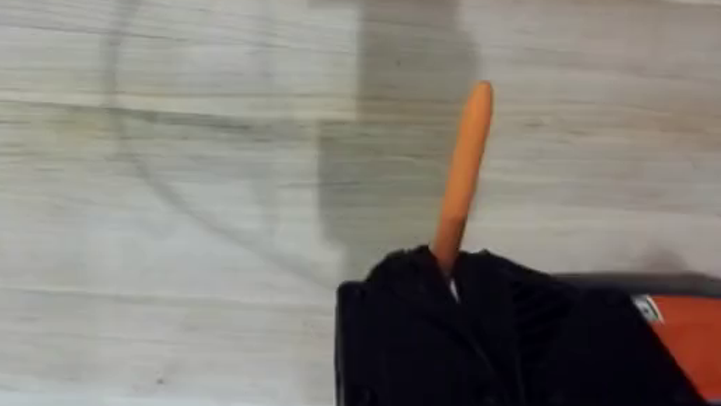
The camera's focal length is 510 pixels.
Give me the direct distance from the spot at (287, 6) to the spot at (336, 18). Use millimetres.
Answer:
31 millimetres.
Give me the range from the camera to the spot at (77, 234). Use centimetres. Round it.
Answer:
35 centimetres.
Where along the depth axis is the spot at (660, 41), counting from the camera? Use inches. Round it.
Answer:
13 inches.
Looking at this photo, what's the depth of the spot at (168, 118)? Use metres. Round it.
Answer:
0.33 metres.
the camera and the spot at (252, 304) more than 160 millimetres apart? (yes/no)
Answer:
Yes.
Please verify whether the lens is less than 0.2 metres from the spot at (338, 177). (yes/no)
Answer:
No.
